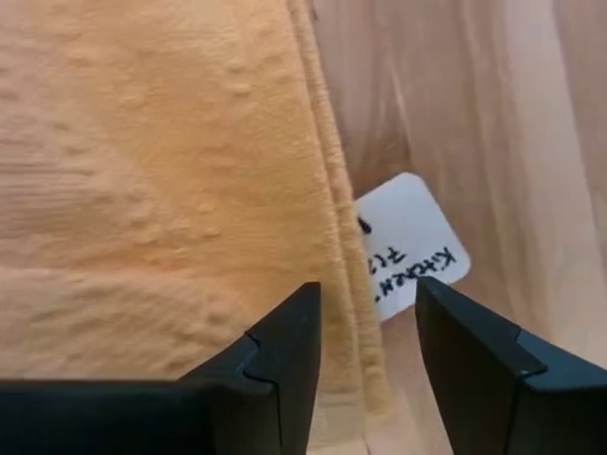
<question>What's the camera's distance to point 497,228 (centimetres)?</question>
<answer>11.1 centimetres</answer>
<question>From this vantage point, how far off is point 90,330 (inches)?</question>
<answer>4.8 inches</answer>
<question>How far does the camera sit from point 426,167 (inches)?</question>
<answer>4.4 inches</answer>
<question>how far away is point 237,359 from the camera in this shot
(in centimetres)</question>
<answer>6.4 centimetres</answer>
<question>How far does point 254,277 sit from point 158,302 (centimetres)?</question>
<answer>2.9 centimetres</answer>
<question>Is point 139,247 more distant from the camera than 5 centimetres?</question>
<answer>Yes</answer>
